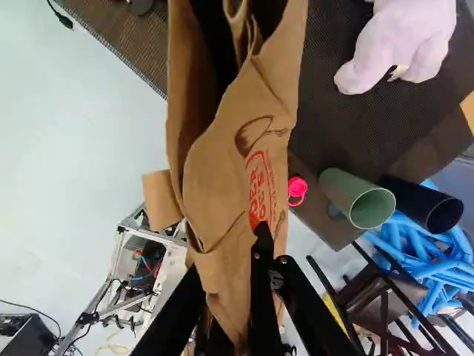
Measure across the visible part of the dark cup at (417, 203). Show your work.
Real span ≈ 8.0 cm
Edges: (412, 219), (424, 187)
Span in the image = √((424 − 412)² + (219 − 187)²) = 34 px
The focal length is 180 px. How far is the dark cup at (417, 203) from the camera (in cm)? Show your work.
Distance from the camera = focal length × real span / span in the image = 180 × 8.0 / 34 = 42.4 cm
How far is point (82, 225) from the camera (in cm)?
122.4
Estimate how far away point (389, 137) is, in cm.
46.5
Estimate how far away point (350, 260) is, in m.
1.509
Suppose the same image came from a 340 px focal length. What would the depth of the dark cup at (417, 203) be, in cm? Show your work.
Distance from the camera = focal length × real span / span in the image = 340 × 8.0 / 34 = 80.0 cm
